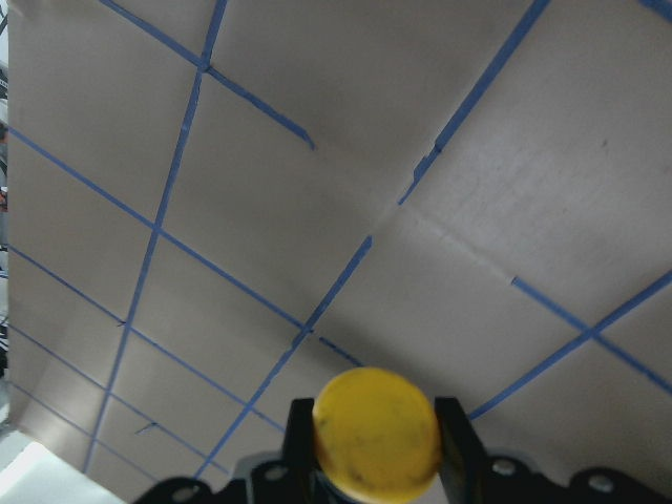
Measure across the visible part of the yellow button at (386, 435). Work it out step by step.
Actual span ≈ 3.6 cm
Edge pixels: (315, 435), (439, 435)
Span in pixels = 439 - 315 = 124 px
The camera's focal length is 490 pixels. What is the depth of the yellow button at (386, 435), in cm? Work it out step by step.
Depth = focal length * actual span / span in pixels = 490 * 3.6 / 124 = 14.2 cm
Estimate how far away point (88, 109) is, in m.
0.579
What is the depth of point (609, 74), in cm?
37.3
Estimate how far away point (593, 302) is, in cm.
48.4
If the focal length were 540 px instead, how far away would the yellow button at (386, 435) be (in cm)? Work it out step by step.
Depth = focal length * actual span / span in pixels = 540 * 3.6 / 124 = 15.7 cm
